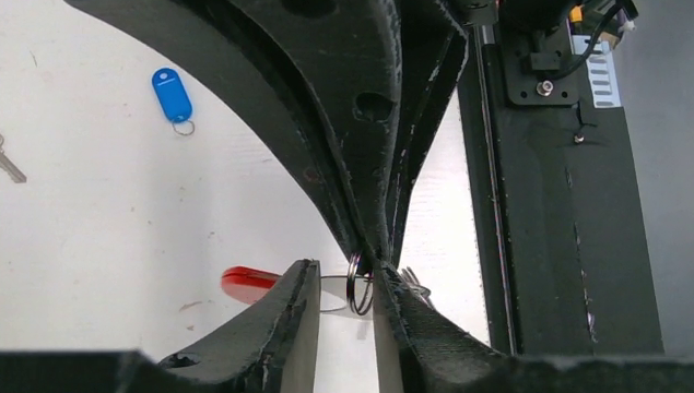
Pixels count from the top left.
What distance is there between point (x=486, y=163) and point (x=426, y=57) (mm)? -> roughly 308 millimetres
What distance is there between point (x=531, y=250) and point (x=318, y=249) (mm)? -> roughly 181 millimetres
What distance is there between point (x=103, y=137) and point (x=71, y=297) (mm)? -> roughly 124 millimetres
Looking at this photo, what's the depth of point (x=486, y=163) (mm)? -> roughly 418 millimetres
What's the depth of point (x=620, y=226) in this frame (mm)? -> roughly 415 millimetres
